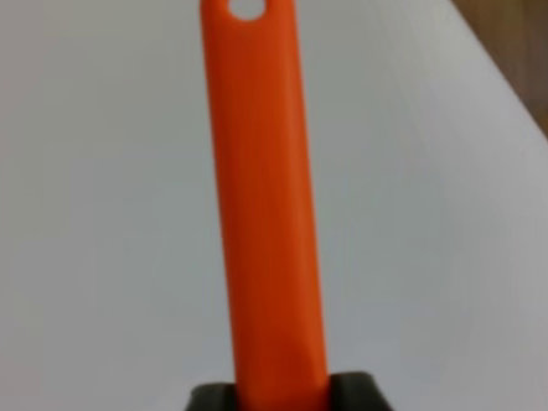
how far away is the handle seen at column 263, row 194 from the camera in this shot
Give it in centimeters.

10.4 centimeters

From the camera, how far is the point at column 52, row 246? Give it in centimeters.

31.6 centimeters

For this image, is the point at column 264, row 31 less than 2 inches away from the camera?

No

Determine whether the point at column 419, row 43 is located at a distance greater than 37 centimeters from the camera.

Yes

